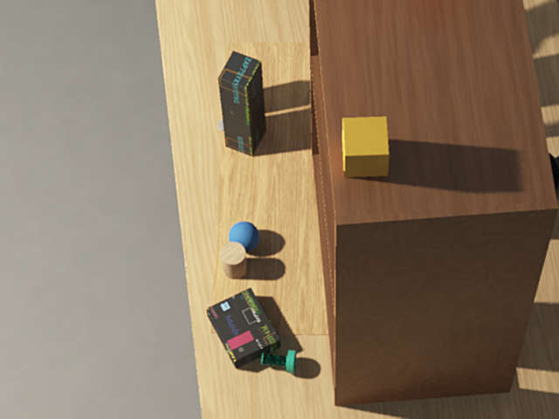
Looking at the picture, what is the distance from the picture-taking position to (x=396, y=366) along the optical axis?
2059 millimetres

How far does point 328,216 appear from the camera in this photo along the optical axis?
6.557 ft

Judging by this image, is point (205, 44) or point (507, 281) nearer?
point (507, 281)

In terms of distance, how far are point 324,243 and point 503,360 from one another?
332 millimetres

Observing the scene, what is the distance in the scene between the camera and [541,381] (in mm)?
2175

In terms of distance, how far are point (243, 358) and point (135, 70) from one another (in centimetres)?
123.4

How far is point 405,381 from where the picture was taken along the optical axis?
210.8 centimetres

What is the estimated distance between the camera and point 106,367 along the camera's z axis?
298.7 cm

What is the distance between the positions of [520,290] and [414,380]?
0.910ft

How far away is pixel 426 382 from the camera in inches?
83.30

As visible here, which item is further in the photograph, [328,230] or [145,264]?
[145,264]

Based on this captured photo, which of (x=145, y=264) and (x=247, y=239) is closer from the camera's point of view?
(x=247, y=239)

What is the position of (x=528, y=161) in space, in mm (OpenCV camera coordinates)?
(265, -51, 1734)

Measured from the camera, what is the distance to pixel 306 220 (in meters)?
2.30

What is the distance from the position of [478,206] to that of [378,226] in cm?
10.6

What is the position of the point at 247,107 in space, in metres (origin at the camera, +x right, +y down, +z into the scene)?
(-0.043, -0.139, 2.227)

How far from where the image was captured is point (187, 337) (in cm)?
301.0

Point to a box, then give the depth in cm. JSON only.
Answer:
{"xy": [243, 327], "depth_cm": 219.3}
